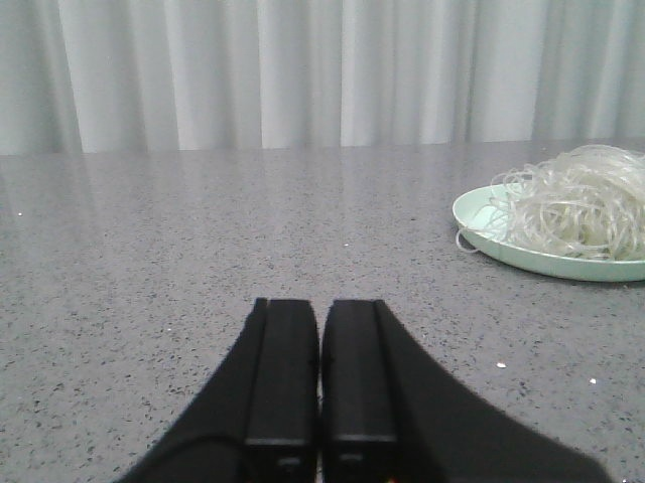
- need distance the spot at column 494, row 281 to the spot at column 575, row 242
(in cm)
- 5.9 cm or so.
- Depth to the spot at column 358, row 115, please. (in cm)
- That's 78.0 cm.
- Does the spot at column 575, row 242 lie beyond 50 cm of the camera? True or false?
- false
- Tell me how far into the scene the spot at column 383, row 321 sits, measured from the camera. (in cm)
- 10.3 cm or so.
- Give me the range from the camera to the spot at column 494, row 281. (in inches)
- Roughly 13.7 in from the viewpoint.
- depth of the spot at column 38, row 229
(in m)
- Roughly 0.475 m.
